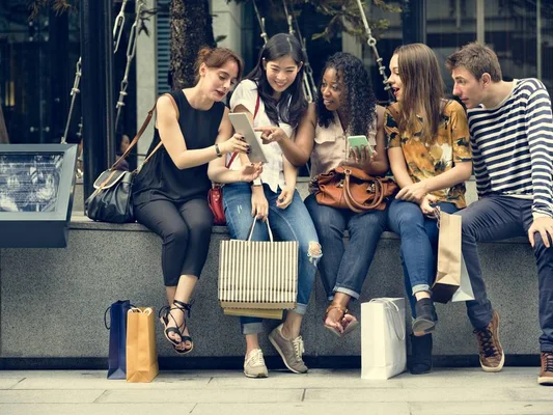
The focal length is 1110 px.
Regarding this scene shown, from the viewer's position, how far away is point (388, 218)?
626cm

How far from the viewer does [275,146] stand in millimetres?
6402

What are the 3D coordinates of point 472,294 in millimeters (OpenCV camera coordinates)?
(1056, 466, 5951)

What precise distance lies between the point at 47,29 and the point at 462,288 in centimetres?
885

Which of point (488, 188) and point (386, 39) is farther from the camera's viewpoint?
point (386, 39)

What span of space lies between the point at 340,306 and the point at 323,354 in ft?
1.59

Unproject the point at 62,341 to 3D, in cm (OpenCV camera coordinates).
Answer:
(-125, 79, 646)

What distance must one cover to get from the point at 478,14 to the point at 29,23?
5.39m

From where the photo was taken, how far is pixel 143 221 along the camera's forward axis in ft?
20.8

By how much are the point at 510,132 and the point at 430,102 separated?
0.48 metres

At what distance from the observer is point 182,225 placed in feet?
20.1

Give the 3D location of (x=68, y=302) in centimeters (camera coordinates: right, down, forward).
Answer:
(-121, 55, 646)

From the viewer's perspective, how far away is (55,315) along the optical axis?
646 centimetres

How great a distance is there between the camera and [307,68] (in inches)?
414

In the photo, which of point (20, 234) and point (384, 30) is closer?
point (20, 234)

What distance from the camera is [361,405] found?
5.29m

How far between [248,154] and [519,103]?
1533mm

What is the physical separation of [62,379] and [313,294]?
59.0 inches

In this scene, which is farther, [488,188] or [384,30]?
[384,30]

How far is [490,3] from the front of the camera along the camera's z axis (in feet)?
41.6

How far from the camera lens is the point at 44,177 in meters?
6.48
